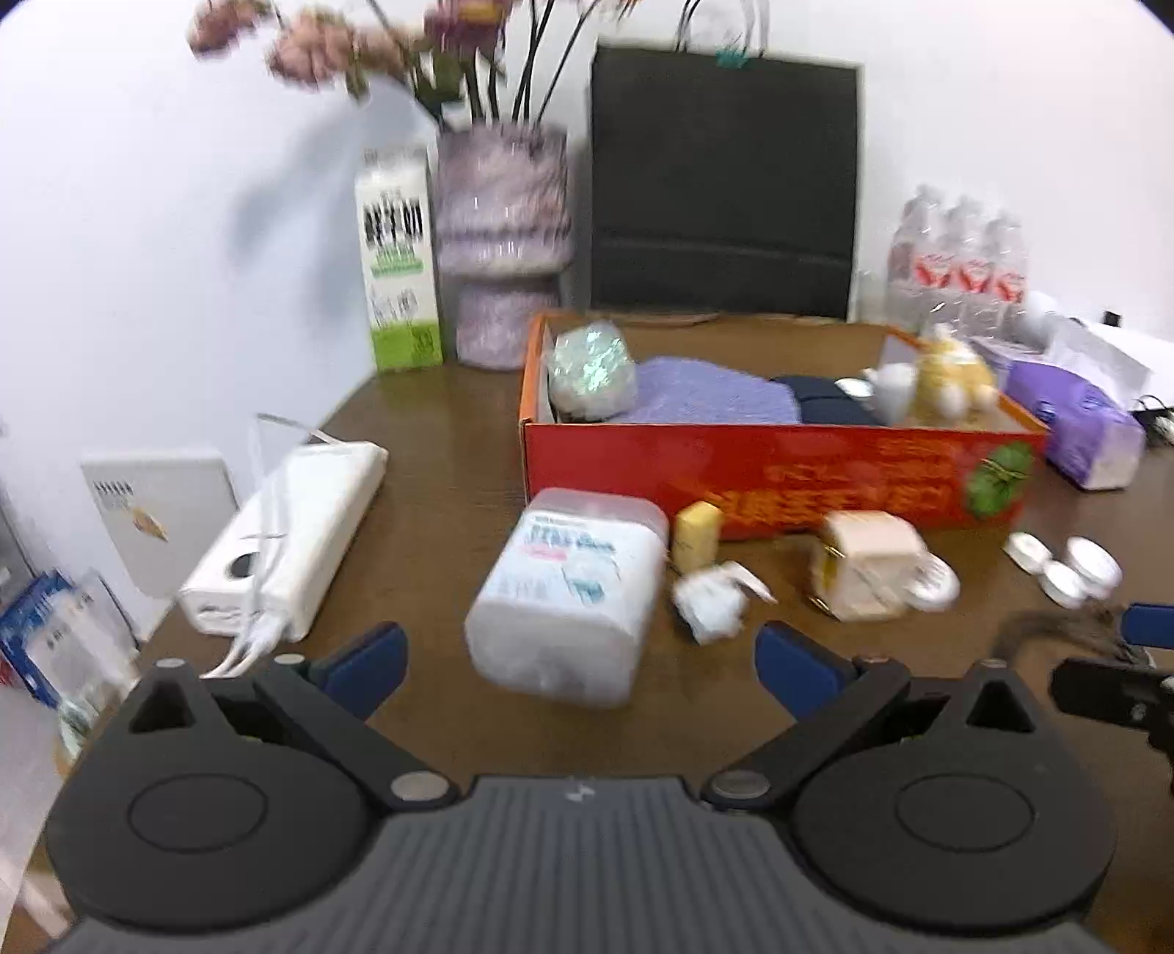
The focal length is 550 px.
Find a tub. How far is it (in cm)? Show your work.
Location: (569, 591)
Endpoints: (491, 569), (652, 617)
Size in pixels = √((652 − 491)² + (617 − 569)²) = 168 px
Physical size ≈ 6.2 cm
Depth = focal length × physical size / size in pixels = 550 × 6.2 / 168 = 20.3 cm
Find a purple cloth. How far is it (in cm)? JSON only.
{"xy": [705, 397], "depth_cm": 36.2}
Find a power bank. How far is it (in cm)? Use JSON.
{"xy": [294, 540], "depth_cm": 23.9}
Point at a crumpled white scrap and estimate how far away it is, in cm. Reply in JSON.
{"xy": [712, 602], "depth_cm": 21.2}
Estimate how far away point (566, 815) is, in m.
0.05
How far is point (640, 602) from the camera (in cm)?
19.7
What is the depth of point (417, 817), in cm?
5.2
